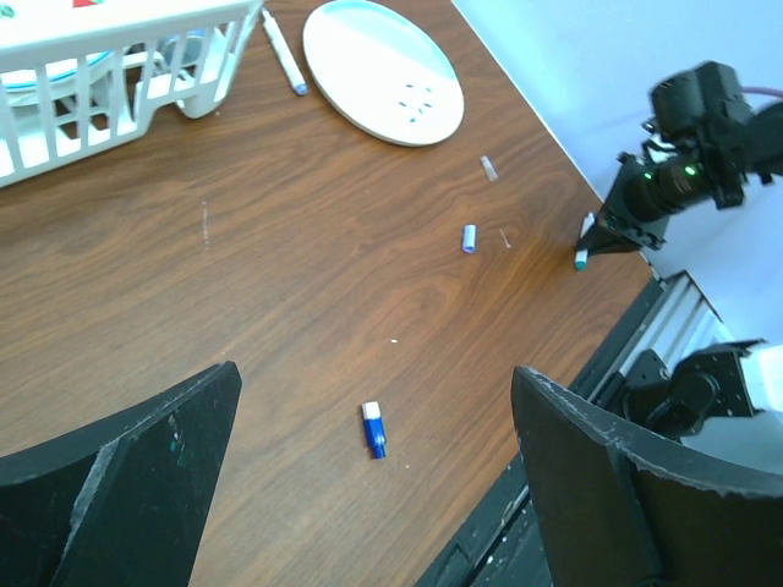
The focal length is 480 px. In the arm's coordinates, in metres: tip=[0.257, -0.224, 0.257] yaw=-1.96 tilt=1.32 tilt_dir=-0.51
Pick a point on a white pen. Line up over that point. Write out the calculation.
White pen: pixel (297, 82)
Spot straight below the gripper: (236, 460)
Gap right in the picture ≈ 0.004 m
Gap up in the picture ≈ 0.373 m
Picture right, in the arm's axes = (cos(yaw), sin(yaw)) = (cos(-1.96), sin(-1.96)) = (-0.379, -0.925)
Picture up, in the arm's axes = (-sin(yaw), cos(yaw)) = (0.925, -0.379)
Move = gap right × picture right + gap up × picture up = 0.004 × (-0.379, -0.925) + 0.373 × (0.925, -0.379) = (0.344, -0.145) m
New position = tip + move = (0.257, -0.224) + (0.344, -0.145) = (0.601, -0.369) m
Length of the move = √(0.344² + (-0.145)²) = 0.373 m
Already lined up (within 0.02 m)? 0.373 ≥ 0.02, so no
